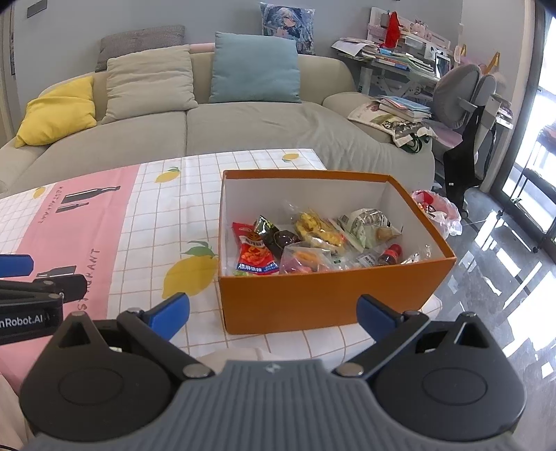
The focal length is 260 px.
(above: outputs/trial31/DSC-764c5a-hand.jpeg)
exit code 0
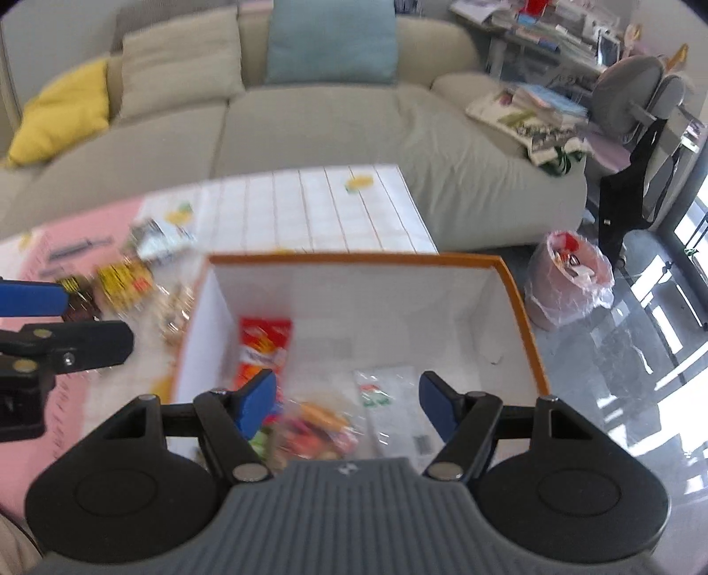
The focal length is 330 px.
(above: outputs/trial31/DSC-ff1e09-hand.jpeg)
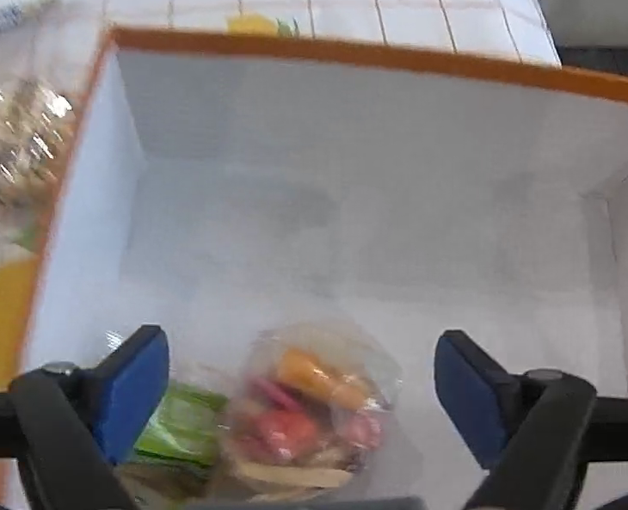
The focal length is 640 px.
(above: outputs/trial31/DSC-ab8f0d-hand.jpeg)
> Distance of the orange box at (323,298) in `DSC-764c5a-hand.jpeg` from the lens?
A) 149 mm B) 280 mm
B)
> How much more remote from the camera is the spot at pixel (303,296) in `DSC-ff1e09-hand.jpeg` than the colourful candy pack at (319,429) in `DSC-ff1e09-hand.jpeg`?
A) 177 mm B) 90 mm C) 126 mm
B)
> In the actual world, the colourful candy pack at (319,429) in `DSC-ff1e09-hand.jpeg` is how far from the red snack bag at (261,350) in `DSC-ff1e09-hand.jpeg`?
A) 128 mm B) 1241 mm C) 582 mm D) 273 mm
A)
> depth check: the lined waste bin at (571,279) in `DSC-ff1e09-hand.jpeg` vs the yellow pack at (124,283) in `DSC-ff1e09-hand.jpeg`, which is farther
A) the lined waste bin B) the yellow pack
A)
